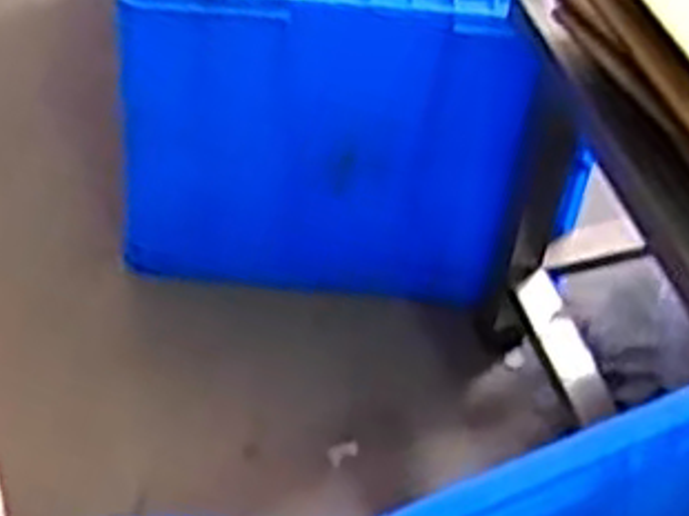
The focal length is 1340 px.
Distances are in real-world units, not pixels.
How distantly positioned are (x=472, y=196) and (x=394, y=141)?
3.63 inches

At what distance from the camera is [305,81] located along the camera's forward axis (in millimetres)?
1164

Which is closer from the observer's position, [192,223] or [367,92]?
[367,92]

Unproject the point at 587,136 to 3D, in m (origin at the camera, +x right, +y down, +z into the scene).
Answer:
(0.193, -0.097, 1.073)

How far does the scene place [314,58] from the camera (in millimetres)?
1145

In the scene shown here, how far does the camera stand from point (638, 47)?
0.921m

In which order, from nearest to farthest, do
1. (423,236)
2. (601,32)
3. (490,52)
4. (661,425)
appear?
(661,425), (601,32), (490,52), (423,236)

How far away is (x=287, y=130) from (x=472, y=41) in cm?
19.8

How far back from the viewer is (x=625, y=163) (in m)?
1.043

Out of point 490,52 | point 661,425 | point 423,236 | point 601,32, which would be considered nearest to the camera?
point 661,425

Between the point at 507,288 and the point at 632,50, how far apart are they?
0.439 m

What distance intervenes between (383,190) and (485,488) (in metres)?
0.486

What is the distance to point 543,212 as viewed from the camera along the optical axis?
1.236 m

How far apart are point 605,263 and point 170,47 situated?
472 mm

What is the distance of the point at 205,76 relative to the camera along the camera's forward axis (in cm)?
118.7

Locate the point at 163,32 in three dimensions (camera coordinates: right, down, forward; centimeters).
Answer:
(-15.9, -19.9, 116.6)

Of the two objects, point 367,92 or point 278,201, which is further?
point 278,201

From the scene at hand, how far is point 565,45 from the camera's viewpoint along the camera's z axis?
3.293 feet

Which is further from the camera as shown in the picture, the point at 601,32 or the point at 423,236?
the point at 423,236

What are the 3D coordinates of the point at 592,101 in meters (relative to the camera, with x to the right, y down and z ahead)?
(0.190, -0.121, 1.034)

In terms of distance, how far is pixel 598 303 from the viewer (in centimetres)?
136.0

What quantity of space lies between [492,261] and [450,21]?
26.2cm

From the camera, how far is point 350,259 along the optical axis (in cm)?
134.0
